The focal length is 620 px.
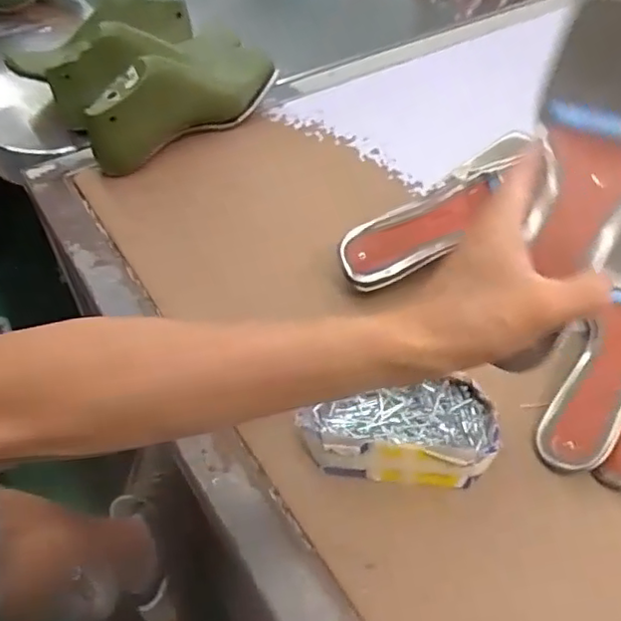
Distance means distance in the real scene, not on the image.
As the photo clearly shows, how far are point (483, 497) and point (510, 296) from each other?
15.9 cm

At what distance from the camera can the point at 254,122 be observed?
0.728 m

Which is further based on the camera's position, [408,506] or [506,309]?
[408,506]

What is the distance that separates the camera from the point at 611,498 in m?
0.407

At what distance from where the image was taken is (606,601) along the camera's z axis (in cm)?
36.3

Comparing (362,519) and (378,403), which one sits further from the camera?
(378,403)

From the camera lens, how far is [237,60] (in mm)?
746

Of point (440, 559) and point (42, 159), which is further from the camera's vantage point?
point (42, 159)

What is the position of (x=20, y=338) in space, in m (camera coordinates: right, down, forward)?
(-0.144, 0.014, 0.310)

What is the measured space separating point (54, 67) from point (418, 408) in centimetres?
55.4

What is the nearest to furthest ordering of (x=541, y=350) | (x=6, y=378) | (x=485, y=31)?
(x=6, y=378), (x=541, y=350), (x=485, y=31)

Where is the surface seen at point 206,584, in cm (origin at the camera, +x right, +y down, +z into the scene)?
(-11.9, 31.3, 71.4)

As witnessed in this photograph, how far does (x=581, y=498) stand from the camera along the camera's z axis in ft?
1.344

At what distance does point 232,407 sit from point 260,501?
10.9cm

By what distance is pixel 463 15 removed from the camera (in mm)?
1046

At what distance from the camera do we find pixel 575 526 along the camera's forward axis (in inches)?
15.64

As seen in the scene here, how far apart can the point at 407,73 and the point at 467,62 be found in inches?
3.76

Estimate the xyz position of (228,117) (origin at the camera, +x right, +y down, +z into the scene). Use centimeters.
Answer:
(-9.4, -22.1, 71.6)

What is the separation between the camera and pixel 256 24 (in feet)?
4.302

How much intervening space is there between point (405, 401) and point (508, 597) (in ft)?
0.459

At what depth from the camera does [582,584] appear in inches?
14.63

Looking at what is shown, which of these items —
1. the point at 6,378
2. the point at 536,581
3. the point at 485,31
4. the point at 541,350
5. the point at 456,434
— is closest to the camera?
the point at 6,378

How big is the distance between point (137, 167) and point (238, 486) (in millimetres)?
402
